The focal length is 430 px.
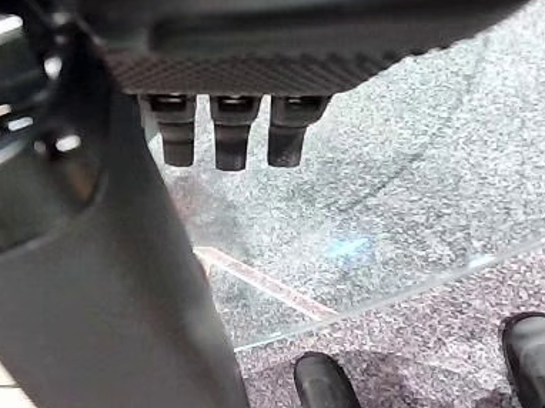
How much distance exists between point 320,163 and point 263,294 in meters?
0.214

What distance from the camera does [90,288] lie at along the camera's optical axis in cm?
8.1

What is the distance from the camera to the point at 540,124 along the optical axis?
1.995 ft

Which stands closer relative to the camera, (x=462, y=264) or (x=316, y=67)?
(x=316, y=67)

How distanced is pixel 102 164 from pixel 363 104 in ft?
2.005

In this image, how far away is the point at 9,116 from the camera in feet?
0.211

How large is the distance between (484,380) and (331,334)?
0.184m

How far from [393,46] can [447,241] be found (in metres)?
0.590

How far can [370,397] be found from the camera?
0.619 m

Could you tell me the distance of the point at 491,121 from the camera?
0.620 metres

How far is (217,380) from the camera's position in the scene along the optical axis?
0.397 feet

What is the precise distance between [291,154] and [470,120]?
55.6cm

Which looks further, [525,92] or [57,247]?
[525,92]

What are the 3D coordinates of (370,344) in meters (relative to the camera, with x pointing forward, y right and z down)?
(0.623, 0.130, 0.191)

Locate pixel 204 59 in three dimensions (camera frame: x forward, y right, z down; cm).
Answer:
(6.7, -1.1, -2.3)

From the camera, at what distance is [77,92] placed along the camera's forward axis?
0.070 meters

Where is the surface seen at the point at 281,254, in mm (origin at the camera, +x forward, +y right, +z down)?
(666, 12, 76)

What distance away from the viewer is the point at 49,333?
82 millimetres

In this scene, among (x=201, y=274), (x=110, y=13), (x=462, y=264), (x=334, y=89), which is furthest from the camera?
(x=462, y=264)

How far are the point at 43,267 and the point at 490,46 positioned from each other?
67.9 centimetres

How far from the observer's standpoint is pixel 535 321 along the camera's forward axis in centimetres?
57.0

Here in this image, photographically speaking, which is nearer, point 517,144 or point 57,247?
point 57,247

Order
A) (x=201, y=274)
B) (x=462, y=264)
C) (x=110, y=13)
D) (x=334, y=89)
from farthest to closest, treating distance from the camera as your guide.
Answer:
(x=462, y=264) → (x=201, y=274) → (x=334, y=89) → (x=110, y=13)
